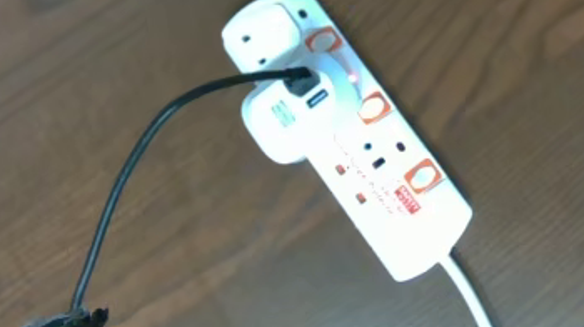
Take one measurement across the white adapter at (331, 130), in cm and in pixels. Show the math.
Actual span ≈ 20.8 cm
Edges: (240, 10), (433, 264)
Apparent span = √((433 − 240)² + (264 − 10)²) = 319 px
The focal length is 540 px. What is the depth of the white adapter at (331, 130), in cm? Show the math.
Distance = focal length × actual span ÷ apparent span = 540 × 20.8 ÷ 319 = 35.2 cm
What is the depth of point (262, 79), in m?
0.314
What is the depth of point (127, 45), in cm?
39.8
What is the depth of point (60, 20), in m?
0.406
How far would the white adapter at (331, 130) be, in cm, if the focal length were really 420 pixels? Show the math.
Distance = focal length × actual span ÷ apparent span = 420 × 20.8 ÷ 319 = 27.4 cm
